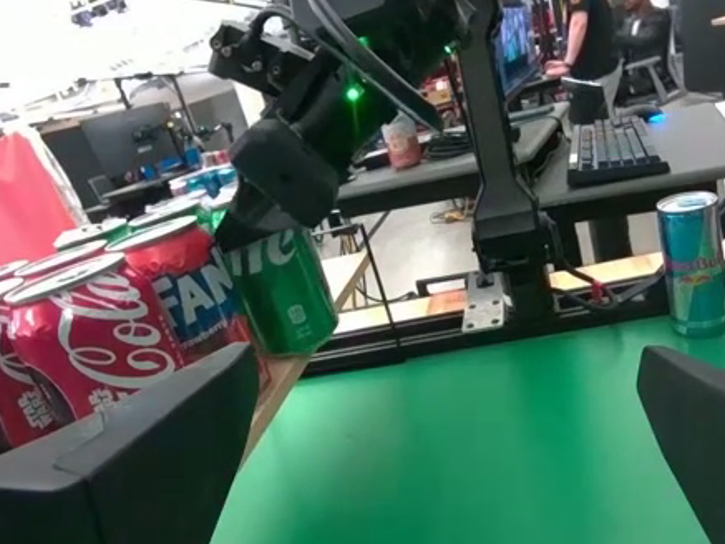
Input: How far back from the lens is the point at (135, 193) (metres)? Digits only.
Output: 3.757
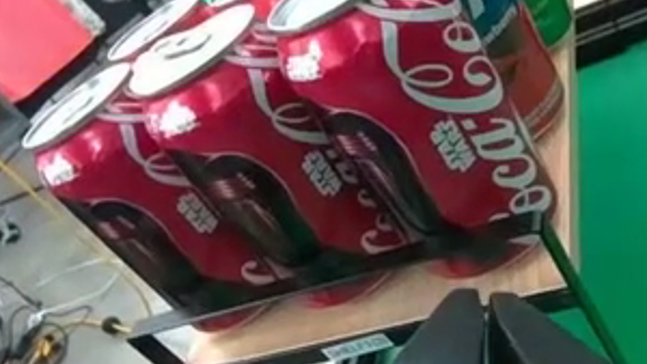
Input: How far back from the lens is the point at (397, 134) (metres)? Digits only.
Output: 0.228
